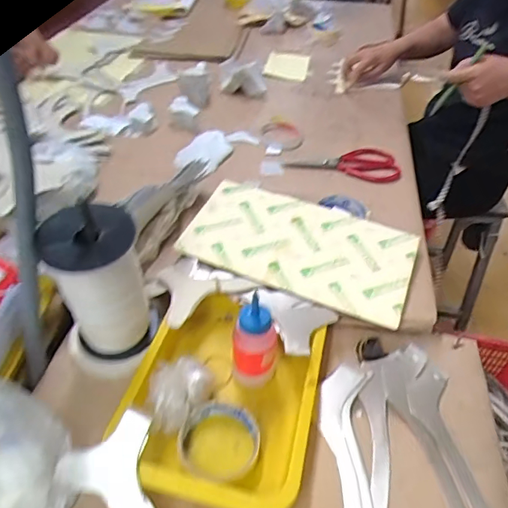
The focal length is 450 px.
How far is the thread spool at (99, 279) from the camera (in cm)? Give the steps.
Endpoints: (82, 204), (109, 355)
True size: about 17.4 cm
Size in pixels = sqrt((109 - 82)^2 + (355 - 204)^2) = 153 px
Depth = focal length * true size / size in pixels = 450 * 17.4 / 153 = 51.2 cm
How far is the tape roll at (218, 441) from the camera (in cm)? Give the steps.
Endpoints: (177, 441), (260, 441)
True size: about 8.7 cm
Size in pixels = 260 - 177 = 83 px
Depth = focal length * true size / size in pixels = 450 * 8.7 / 83 = 47.2 cm
